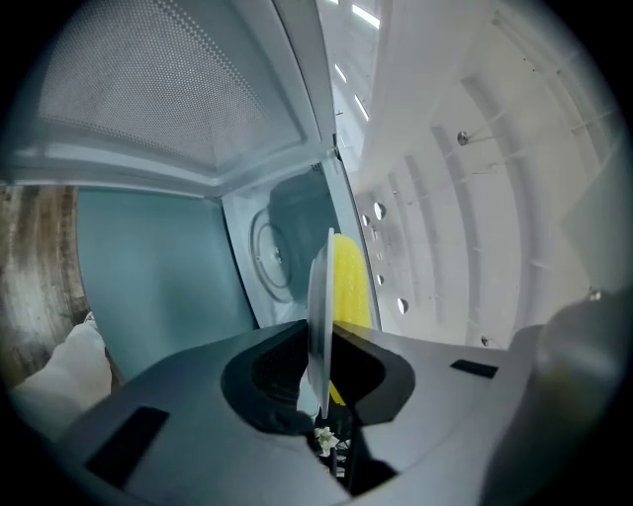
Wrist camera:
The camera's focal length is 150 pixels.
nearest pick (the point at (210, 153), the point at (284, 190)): The point at (210, 153).
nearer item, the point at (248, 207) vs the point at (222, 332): The point at (222, 332).
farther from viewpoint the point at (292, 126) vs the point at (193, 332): The point at (193, 332).
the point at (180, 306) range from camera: 15.5 centimeters.
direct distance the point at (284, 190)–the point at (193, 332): 35.1 centimeters.
